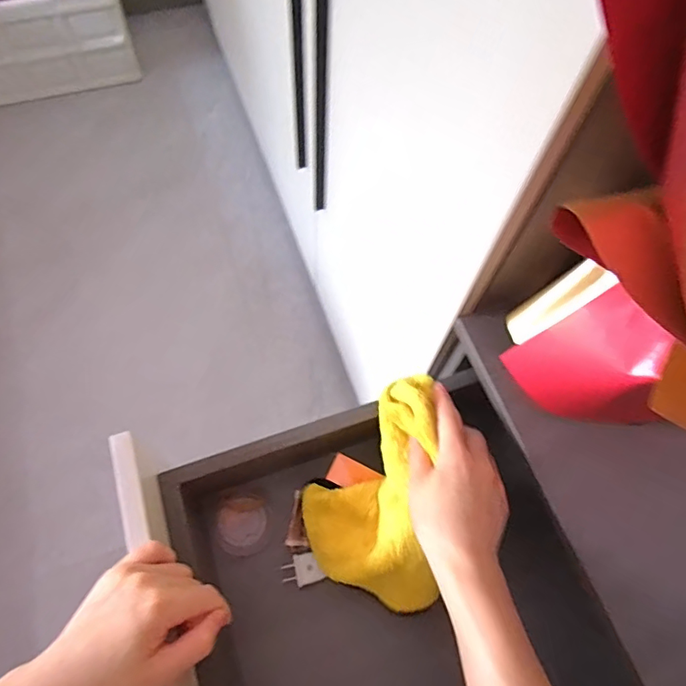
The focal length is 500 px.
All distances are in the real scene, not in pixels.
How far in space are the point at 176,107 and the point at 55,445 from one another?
3.393 ft

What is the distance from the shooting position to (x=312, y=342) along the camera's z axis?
1.198m

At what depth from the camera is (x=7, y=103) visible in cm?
143.2

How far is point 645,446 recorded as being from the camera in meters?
0.464

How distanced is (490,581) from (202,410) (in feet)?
2.872

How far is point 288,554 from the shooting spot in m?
0.534

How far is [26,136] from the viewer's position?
143.4 cm

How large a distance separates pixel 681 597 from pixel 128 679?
0.427 meters

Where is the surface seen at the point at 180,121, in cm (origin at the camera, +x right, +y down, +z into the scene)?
(-49.5, -67.3, 151.5)

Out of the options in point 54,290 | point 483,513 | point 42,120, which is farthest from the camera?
point 42,120

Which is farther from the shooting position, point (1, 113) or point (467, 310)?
point (1, 113)

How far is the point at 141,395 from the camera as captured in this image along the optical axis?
46.41 inches

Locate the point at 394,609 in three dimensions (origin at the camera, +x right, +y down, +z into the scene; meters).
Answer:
(0.048, 0.249, 0.466)

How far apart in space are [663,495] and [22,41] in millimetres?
1691

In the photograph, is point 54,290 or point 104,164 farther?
point 104,164

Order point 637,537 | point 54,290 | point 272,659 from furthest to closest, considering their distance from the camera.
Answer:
point 54,290, point 272,659, point 637,537

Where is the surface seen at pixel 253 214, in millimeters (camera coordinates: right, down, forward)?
(-253, -363, 1410)

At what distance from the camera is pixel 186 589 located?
1.193ft

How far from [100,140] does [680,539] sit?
1.658m

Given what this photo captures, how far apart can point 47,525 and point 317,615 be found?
94.4cm

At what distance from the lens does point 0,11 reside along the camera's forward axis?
122.4 centimetres

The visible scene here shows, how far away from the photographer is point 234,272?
1326 millimetres
